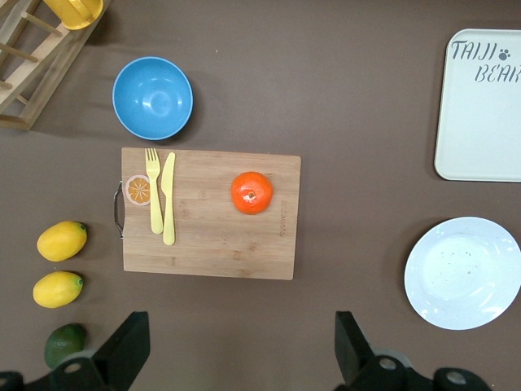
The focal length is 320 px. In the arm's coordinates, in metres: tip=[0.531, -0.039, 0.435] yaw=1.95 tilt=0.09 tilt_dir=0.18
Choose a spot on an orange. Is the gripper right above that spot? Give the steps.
Orange: pixel (251, 193)
Spot straight below the gripper: (261, 196)
Error right in the image ≈ -0.015 m
Error up in the image ≈ 0.005 m
Image right, in the arm's axes = (cos(yaw), sin(yaw)) = (cos(1.95), sin(1.95)) = (-0.370, 0.929)
Image up, in the arm's axes = (-sin(yaw), cos(yaw)) = (-0.929, -0.370)
Move = error right × image right + error up × image up = -0.015 × (-0.370, 0.929) + 0.005 × (-0.929, -0.370) = (0.001, -0.016) m
New position = tip + move = (0.531, -0.039) + (0.001, -0.016) = (0.532, -0.055) m
Length of the move = √(0.001² + (-0.016)²) = 0.016 m
Lined up (within 0.02 m)? 0.016 < 0.02, so yes
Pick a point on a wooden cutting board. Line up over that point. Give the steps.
Wooden cutting board: pixel (212, 237)
Spot straight below the gripper: (261, 196)
Error right in the image ≈ -0.096 m
Error up in the image ≈ -0.085 m
Image right, in the arm's axes = (cos(yaw), sin(yaw)) = (cos(1.95), sin(1.95)) = (-0.370, 0.929)
Image up, in the arm's axes = (-sin(yaw), cos(yaw)) = (-0.929, -0.370)
Move = error right × image right + error up × image up = -0.096 × (-0.370, 0.929) + (-0.085) × (-0.929, -0.370) = (0.114, -0.058) m
New position = tip + move = (0.531, -0.039) + (0.114, -0.058) = (0.645, -0.097) m
Length of the move = √(0.114² + (-0.058)²) = 0.128 m
Lined up already (within 0.02 m)? 0.128 ≥ 0.02, so no
